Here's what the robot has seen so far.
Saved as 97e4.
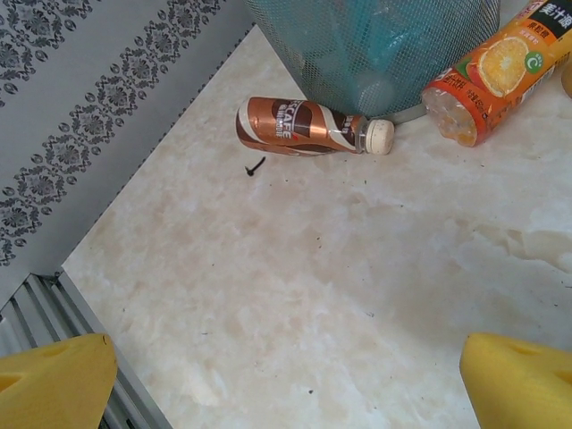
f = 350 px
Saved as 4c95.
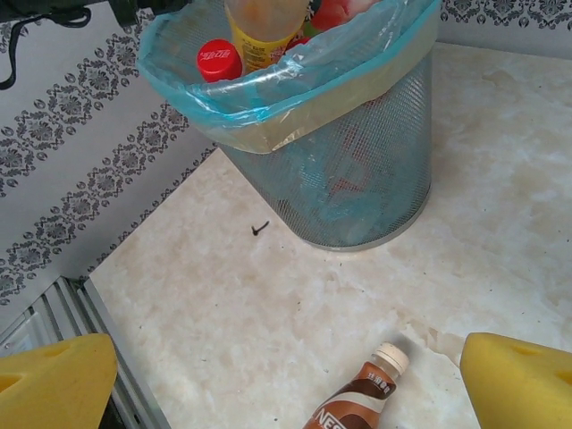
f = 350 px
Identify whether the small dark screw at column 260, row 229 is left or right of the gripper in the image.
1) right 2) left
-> 2)
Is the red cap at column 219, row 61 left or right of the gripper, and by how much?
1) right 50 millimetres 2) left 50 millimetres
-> 2)
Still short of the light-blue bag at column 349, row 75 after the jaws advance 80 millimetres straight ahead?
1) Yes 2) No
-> 1)
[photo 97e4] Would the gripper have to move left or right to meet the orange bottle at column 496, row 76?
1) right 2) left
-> 1)
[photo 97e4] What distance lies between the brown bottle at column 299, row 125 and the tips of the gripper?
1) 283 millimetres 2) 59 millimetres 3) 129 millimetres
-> 1)
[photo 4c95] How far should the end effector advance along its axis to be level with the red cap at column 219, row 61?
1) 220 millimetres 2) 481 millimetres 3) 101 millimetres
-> 1)
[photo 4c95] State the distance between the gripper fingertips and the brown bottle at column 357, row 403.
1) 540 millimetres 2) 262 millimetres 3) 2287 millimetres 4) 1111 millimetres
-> 2)
